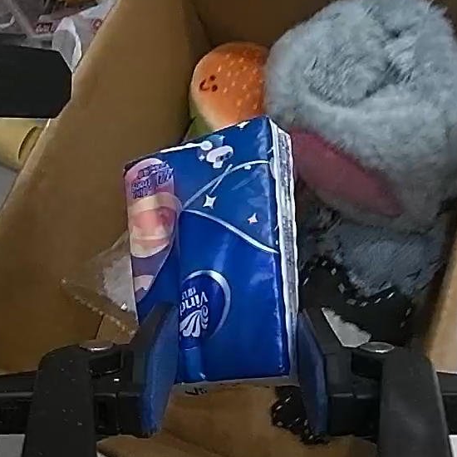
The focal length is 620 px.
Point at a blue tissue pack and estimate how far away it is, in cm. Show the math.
Pixel: (210, 208)
Endpoints: (206, 136), (222, 380)
Size in pixels = √((222 − 206)² + (380 − 136)²) = 245 px
Physical size ≈ 6.1 cm
Distance from the camera = focal length × physical size / size in pixels = 620 × 6.1 / 245 = 15.4 cm
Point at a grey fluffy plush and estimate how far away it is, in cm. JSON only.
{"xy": [376, 72], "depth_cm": 22.4}
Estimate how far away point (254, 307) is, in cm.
13.7
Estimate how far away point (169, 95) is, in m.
0.294
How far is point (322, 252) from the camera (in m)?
0.253
